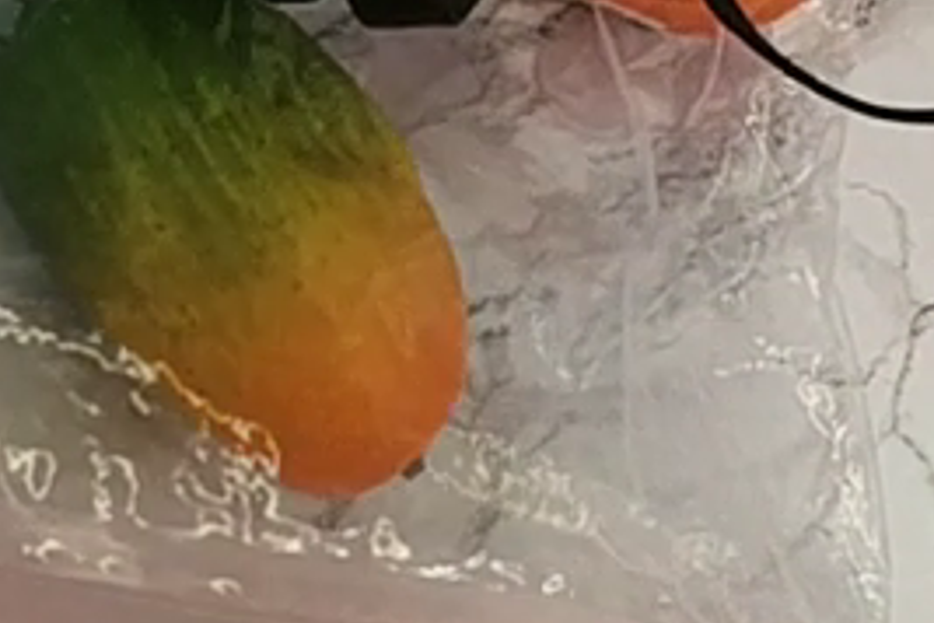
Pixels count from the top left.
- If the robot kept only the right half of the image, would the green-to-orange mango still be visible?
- no
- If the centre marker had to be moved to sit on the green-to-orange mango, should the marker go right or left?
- left
